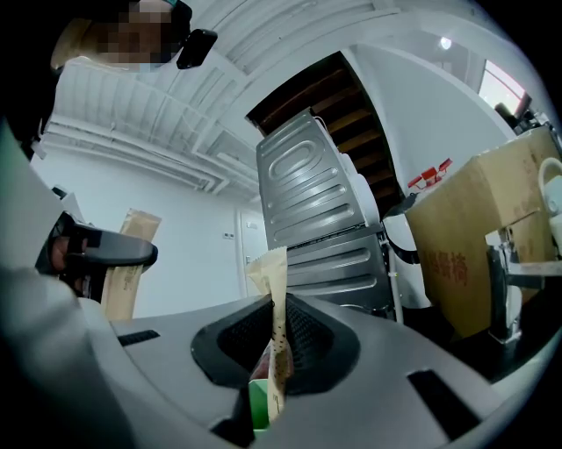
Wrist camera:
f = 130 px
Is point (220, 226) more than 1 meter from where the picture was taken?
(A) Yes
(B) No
A
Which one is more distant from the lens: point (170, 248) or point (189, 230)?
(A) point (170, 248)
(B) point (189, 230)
B
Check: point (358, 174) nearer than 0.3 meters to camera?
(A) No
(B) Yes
A
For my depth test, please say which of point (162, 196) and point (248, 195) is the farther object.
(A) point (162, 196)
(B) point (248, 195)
B
